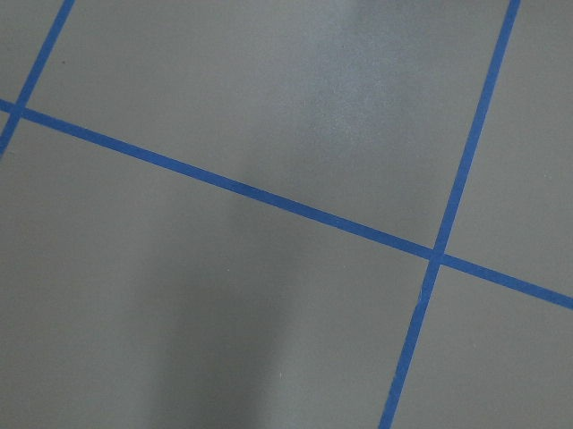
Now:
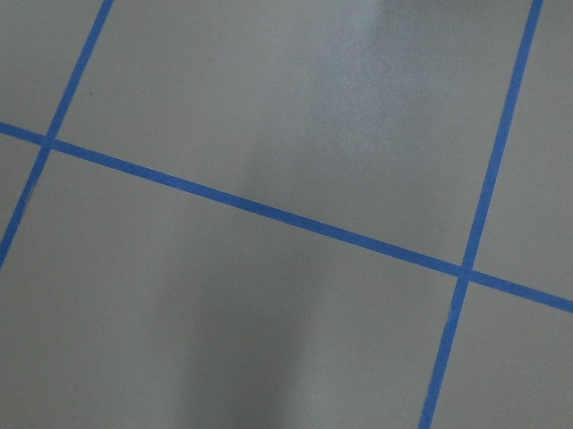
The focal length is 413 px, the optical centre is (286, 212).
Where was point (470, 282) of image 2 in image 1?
[441, 266]
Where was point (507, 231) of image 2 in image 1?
[479, 215]
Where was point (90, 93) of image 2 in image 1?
[63, 61]
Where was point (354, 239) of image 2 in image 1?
[327, 219]
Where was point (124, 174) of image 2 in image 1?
[95, 146]
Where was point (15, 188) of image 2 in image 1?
out of view
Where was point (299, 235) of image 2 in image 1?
[273, 213]
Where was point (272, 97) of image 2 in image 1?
[251, 74]
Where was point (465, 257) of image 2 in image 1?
[437, 241]
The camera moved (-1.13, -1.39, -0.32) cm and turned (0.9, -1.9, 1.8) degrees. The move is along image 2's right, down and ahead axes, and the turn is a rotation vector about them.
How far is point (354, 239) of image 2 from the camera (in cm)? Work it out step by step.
Same point in image 1: (327, 219)
Lens distortion: small
Without the rotation = (327, 219) rotated by (-0.9, 1.9, -1.8) degrees = (341, 224)
Shift in y = 224 - 239 = -15 px
Pixels from centre = 224 - 212 = 12 px
Depth = (focal length × move down - pixels from centre × move ahead) / shift = (413 × (-1.39) - 12 × (-0.32)) / (-15) = (-574.07 - (-3.84)) / (-15) = -570.23 / (-15) = 38.0 cm
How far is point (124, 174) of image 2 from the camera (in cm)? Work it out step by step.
Same point in image 1: (95, 146)
Lens distortion: small
Without the rotation = (95, 146) rotated by (-0.9, 1.9, -1.8) degrees = (110, 159)
Shift in y = 159 - 174 = -15 px
Pixels from centre = 159 - 212 = -53 px
Depth = (focal length × move down - pixels from centre × move ahead) / shift = (413 × (-1.39) - (-53) × (-0.32)) / (-15) = (-574.07 - 16.96) / (-15) = -591.03 / (-15) = 39.4 cm
